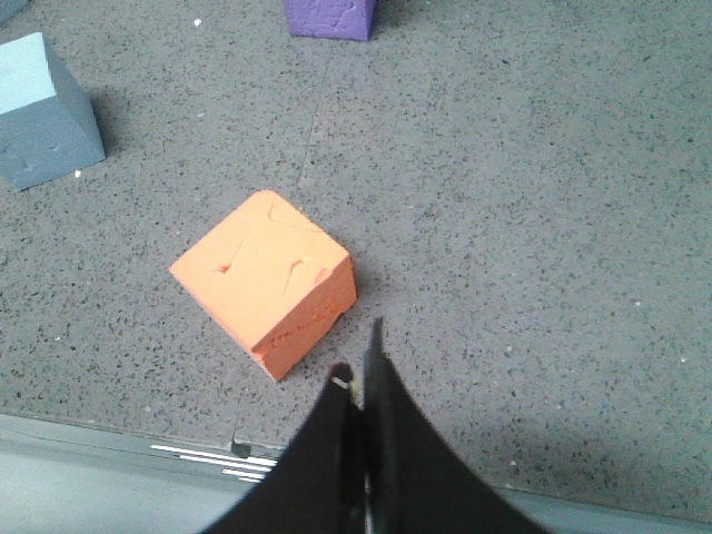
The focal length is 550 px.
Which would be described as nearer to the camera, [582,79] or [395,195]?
[395,195]

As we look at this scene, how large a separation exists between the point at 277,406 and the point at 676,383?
0.201m

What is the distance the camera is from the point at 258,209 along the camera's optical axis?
0.882ft

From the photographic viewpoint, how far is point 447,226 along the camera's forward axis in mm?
325

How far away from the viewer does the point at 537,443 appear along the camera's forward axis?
0.267m

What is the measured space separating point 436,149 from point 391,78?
0.068 metres

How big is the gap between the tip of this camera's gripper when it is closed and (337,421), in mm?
30

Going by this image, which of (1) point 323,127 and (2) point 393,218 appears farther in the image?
(1) point 323,127

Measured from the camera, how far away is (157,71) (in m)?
0.400

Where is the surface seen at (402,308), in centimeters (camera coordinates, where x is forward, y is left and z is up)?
(30.3, -2.8, -3.0)

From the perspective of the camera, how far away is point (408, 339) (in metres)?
0.295

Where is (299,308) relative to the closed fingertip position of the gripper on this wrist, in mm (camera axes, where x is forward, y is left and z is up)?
(133, 27, 7)

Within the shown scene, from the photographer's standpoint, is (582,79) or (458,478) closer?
(458,478)

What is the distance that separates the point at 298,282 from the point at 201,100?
198 millimetres

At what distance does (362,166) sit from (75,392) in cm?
20.9

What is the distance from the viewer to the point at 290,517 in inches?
2.54

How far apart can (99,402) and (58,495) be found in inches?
1.84

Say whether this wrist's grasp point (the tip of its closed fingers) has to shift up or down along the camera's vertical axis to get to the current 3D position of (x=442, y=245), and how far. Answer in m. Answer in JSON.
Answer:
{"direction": "up", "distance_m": 0.037}

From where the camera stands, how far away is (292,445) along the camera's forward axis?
0.268 feet

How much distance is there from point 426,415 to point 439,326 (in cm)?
4.8

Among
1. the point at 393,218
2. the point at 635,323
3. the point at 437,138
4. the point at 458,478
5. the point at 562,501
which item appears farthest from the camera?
the point at 437,138

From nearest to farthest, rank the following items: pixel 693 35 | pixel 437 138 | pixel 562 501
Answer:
pixel 562 501 < pixel 437 138 < pixel 693 35

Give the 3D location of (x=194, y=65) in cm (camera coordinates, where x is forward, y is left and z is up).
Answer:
(40.1, 11.5, 13.7)

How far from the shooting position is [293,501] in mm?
68

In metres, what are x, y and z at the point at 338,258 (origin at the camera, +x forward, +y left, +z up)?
(0.253, 0.006, -0.002)

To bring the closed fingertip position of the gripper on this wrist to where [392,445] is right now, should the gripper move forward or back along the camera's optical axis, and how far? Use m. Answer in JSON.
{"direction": "back", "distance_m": 0.036}

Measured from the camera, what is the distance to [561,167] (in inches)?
13.34
